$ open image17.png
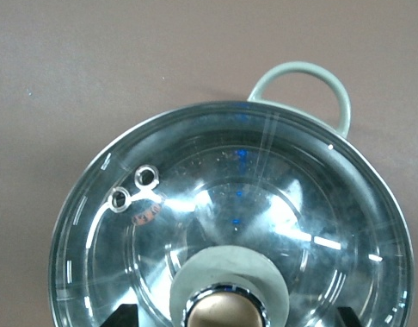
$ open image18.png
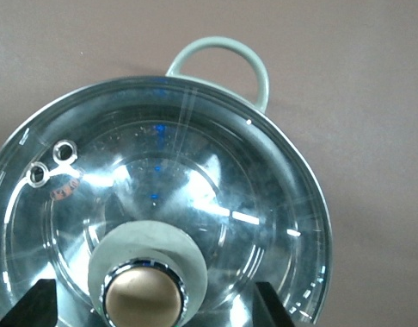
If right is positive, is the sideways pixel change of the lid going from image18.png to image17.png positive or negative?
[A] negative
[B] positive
B
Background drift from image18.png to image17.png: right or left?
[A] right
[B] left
A
